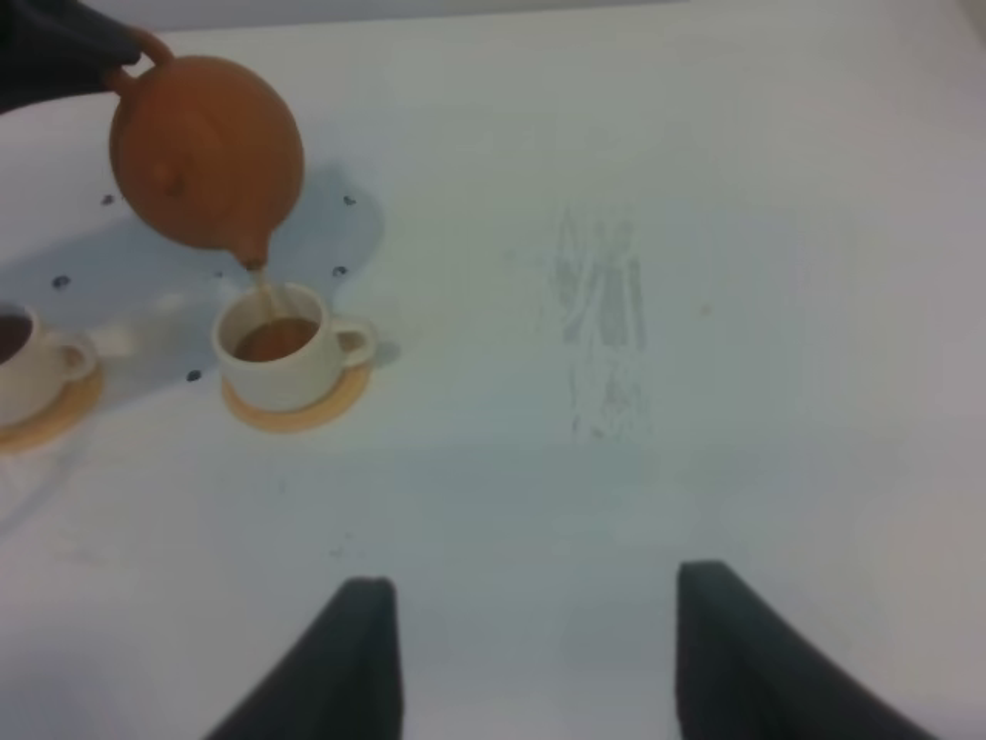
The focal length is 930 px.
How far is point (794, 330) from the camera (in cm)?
45.9
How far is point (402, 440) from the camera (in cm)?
43.6
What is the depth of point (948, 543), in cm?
37.6
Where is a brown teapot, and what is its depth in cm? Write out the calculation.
Position in the image: (207, 154)
Edge pixels: (165, 235), (229, 61)
Apparent size = √((229 - 165)² + (235 - 61)²) = 185 px
Actual size ≈ 7.7 cm
Depth = focal length · actual size / apparent size = 930 · 7.7 / 185 = 38.7 cm
